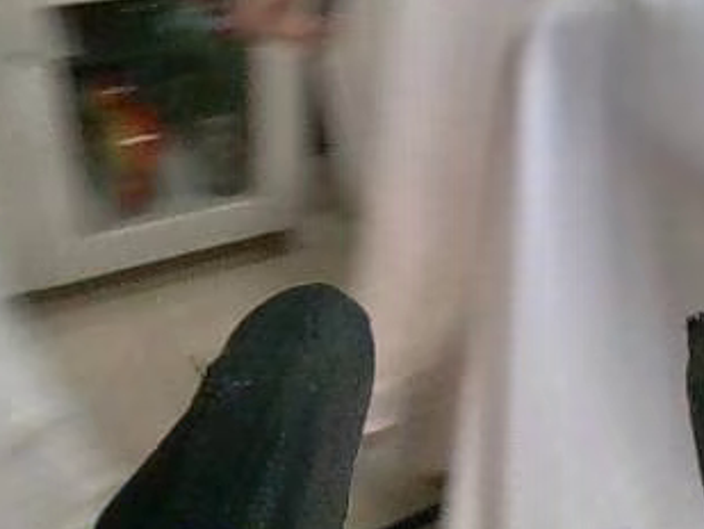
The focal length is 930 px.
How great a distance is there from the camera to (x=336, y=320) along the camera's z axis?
3.69 inches

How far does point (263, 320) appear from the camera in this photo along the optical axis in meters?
0.09

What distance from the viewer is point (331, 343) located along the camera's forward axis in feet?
0.29

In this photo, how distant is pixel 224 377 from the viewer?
0.263ft

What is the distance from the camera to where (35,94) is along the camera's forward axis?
1.07 meters
